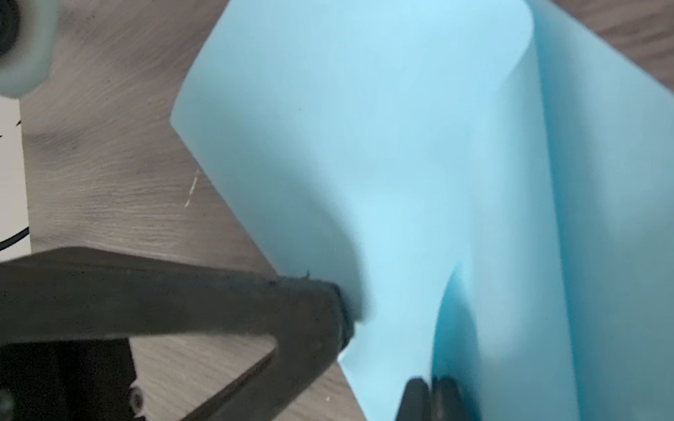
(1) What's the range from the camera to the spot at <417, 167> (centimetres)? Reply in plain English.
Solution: The spot at <417, 167> lies at roughly 9.3 cm from the camera.
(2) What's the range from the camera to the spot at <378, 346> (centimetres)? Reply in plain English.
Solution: The spot at <378, 346> lies at roughly 11.3 cm from the camera.
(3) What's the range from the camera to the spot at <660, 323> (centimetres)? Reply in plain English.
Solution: The spot at <660, 323> lies at roughly 6.0 cm from the camera.
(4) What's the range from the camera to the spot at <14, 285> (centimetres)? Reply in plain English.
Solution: The spot at <14, 285> lies at roughly 9.9 cm from the camera.
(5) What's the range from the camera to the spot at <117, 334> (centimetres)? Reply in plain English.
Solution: The spot at <117, 334> lies at roughly 10.6 cm from the camera.
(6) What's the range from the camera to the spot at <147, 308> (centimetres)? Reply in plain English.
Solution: The spot at <147, 308> lies at roughly 10.7 cm from the camera.
